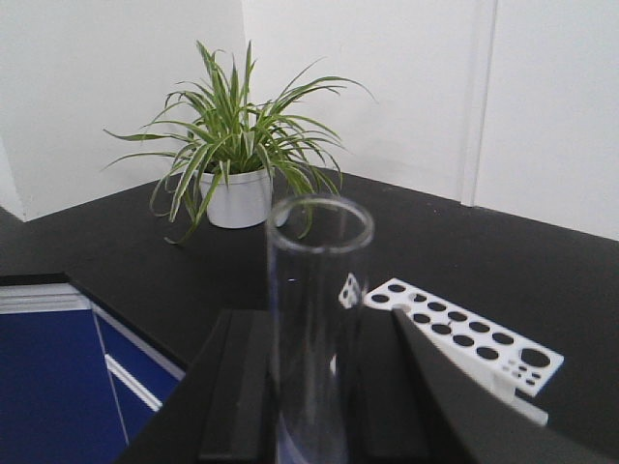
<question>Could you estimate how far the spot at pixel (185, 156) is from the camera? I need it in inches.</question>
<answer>38.4 inches</answer>
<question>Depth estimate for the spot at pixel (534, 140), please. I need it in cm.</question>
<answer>95.8 centimetres</answer>
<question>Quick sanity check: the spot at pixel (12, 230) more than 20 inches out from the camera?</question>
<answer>yes</answer>
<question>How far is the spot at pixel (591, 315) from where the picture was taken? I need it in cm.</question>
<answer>71.5 centimetres</answer>
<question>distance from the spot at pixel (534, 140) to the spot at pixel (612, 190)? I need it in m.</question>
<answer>0.168 metres</answer>
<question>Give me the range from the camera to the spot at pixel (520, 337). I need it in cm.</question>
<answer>53.5 centimetres</answer>
